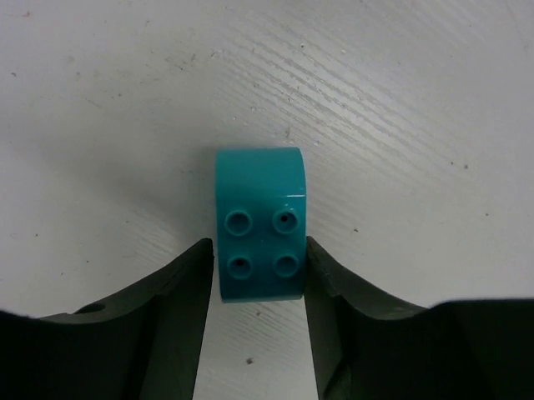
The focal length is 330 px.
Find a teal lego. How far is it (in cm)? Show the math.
Position in the image: (260, 182)
Edge pixels: (259, 148), (264, 300)
Apparent size = √((264 − 259)² + (300 − 148)²) = 152 px
True size ≈ 5.8 cm
Distance = focal length × true size ÷ apparent size = 330 × 5.8 ÷ 152 = 12.6 cm
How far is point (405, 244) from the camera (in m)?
0.162
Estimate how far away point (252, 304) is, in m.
0.163
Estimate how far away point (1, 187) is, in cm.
14.2
